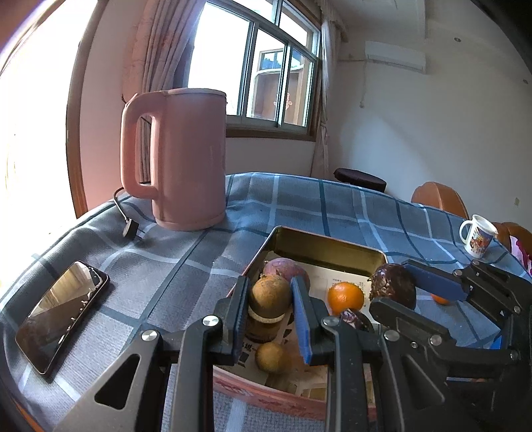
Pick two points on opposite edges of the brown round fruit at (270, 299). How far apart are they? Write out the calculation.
Real span ≈ 2.4 cm
Edge pixels: (270, 274), (270, 318)
Span in the image = 318 - 274 = 44 px
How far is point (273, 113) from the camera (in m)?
1.698
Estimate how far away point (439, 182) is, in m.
1.768
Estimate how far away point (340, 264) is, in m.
0.265
